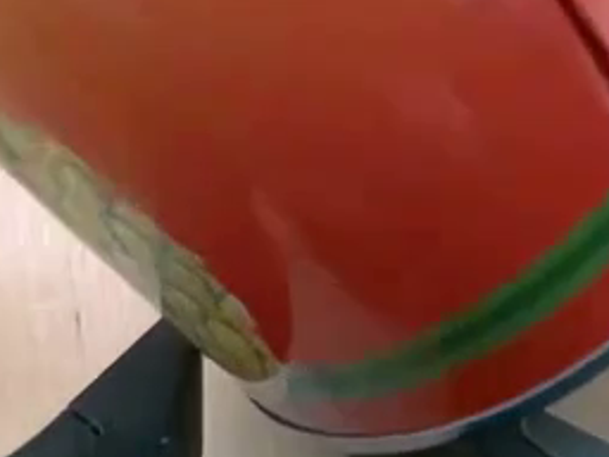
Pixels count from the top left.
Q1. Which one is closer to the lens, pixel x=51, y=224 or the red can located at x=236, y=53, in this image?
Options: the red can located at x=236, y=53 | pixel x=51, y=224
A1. the red can located at x=236, y=53

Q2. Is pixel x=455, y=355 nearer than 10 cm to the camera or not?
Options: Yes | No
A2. Yes

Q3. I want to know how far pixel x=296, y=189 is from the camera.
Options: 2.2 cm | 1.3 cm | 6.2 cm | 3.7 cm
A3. 6.2 cm

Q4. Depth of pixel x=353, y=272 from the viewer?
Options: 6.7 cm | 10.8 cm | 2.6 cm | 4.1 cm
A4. 6.7 cm

